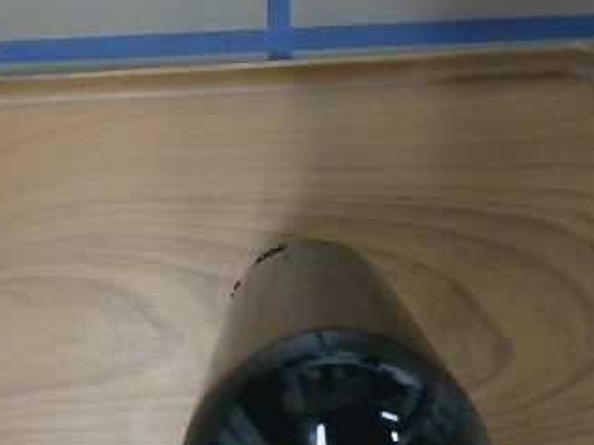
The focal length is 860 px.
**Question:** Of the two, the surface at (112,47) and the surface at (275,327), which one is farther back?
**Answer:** the surface at (112,47)

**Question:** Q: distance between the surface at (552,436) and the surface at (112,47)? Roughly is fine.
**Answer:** 10 inches

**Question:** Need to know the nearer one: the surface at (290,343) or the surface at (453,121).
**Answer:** the surface at (290,343)

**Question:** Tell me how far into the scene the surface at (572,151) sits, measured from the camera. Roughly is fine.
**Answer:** 15 inches

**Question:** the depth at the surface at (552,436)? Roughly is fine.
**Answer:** 15 inches

